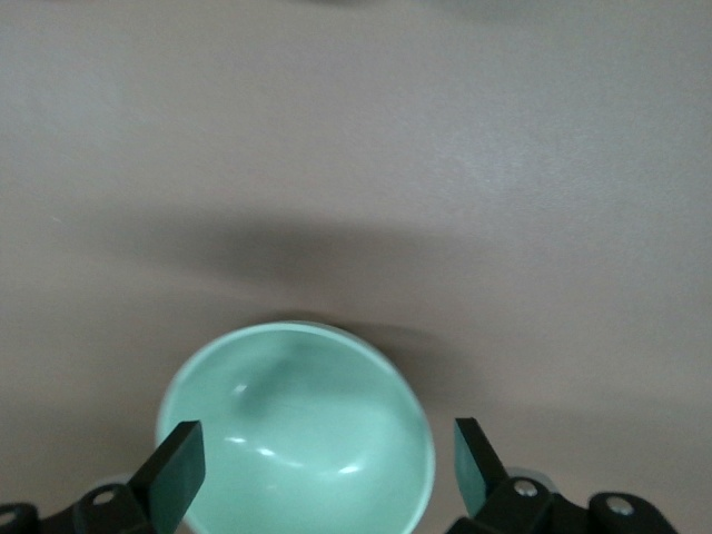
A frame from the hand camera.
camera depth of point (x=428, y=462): 21.5 cm
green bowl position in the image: (x=296, y=429)
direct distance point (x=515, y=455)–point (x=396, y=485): 7.4 cm
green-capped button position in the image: Green-capped button not visible
